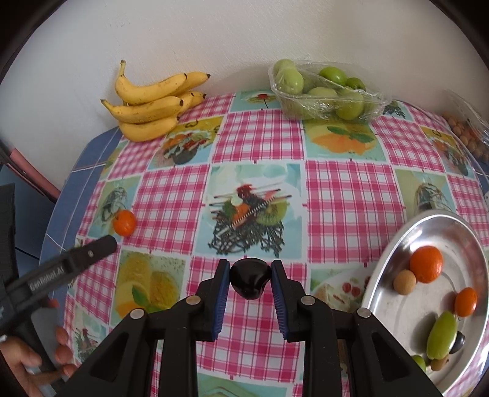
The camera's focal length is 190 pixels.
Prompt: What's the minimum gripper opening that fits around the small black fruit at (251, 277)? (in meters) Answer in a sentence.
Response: The physical width of the small black fruit at (251, 277) comes out to 0.024 m.

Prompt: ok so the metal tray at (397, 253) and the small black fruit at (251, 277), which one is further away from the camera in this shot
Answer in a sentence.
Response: Ranking the metal tray at (397, 253) and the small black fruit at (251, 277) by depth, the farther comes out as the metal tray.

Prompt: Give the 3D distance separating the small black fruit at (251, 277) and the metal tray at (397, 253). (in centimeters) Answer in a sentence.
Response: Measured in 3D, the distance from the small black fruit at (251, 277) to the metal tray at (397, 253) is 14.3 cm.

